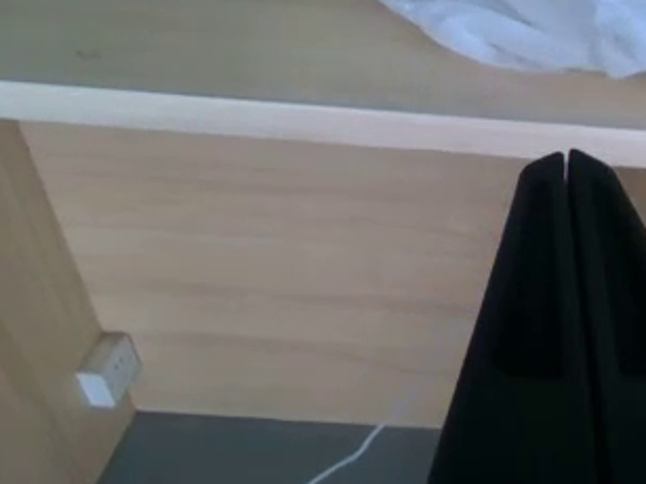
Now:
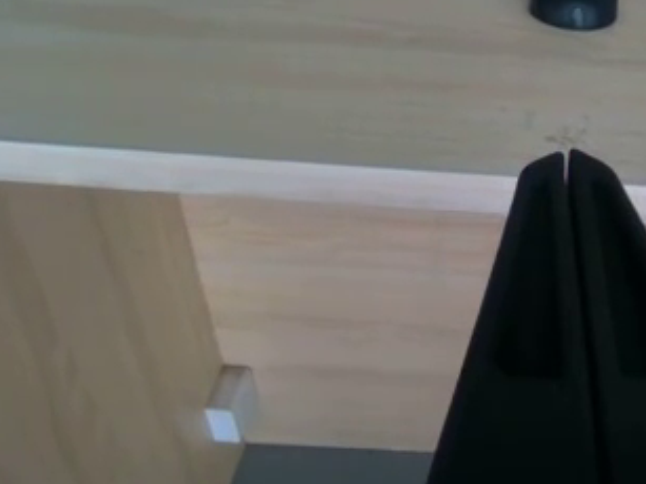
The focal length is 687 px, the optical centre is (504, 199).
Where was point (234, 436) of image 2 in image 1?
[109, 401]
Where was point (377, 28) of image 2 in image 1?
out of view
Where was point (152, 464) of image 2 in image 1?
[0, 419]
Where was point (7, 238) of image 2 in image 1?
out of view
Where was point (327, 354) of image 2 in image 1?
[200, 322]
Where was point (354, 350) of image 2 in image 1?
[226, 319]
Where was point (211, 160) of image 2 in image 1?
out of view
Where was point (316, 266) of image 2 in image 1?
[177, 233]
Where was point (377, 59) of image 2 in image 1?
out of view
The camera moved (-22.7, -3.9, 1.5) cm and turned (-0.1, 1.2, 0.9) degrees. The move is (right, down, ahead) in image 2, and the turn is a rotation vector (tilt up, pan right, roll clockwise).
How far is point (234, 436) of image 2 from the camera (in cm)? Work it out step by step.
Match in image 1: (109, 401)
Lens distortion: small
Without the rotation = (109, 401) rotated by (0.1, -1.2, -0.9) degrees = (93, 409)
Shift in x = 93 - 234 = -141 px
Pixels from centre = 93 - 504 = -411 px
Depth = (focal length * move right - pixels from centre * move ahead) / shift = (687 * (-22.7) - (-411) * 1.5) / (-141) = (-15594.9 - (-616.5)) / (-141) = -14978.4 / (-141) = 106.2 cm
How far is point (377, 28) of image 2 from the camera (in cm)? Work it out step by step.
Match in image 1: out of view, so can't triangulate
Depth: about 38.9 cm
